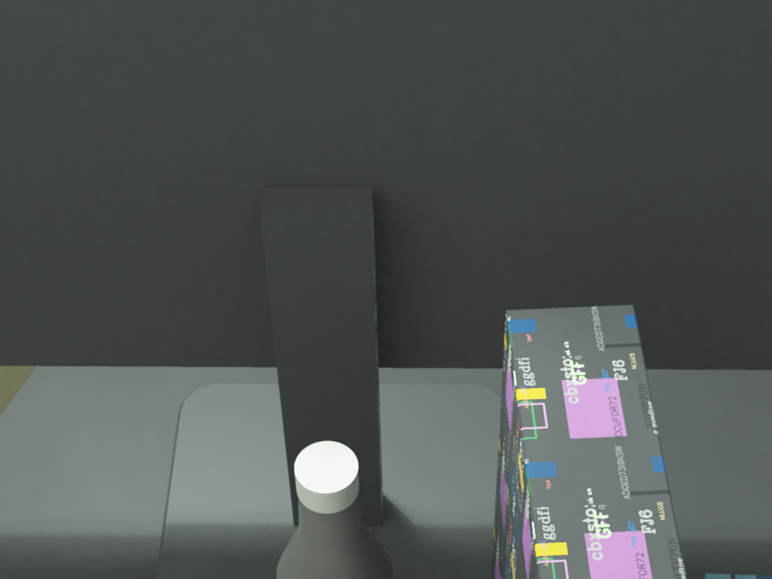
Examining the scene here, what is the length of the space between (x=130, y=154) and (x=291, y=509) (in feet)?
0.979

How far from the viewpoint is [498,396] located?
3.487 feet

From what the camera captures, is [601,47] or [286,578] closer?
[601,47]

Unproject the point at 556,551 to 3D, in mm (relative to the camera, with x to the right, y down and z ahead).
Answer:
(68, 104, 632)

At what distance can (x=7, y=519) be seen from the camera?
39.99 inches

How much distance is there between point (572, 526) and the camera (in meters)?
0.640

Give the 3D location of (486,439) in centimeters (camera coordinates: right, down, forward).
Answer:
(6.5, 9.8, 103.9)

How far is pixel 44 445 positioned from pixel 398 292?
31.2cm

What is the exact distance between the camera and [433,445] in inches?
40.80

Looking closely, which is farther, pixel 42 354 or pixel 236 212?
pixel 42 354

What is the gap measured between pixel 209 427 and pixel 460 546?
0.612 feet

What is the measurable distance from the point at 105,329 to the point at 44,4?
0.228 m

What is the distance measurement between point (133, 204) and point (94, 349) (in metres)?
0.123

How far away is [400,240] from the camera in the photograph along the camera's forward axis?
84.3cm

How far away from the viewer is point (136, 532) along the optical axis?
1007 millimetres

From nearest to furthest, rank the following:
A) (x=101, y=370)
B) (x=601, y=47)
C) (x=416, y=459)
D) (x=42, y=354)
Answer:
(x=601, y=47), (x=42, y=354), (x=416, y=459), (x=101, y=370)

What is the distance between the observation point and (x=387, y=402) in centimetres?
106.1

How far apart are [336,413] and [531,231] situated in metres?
0.164

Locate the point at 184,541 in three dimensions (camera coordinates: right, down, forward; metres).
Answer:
(-0.125, 0.156, 0.990)

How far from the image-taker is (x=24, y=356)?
3.022 ft

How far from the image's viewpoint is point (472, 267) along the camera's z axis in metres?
0.857

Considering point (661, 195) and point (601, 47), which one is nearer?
point (601, 47)

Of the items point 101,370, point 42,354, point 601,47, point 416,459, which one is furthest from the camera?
point 101,370
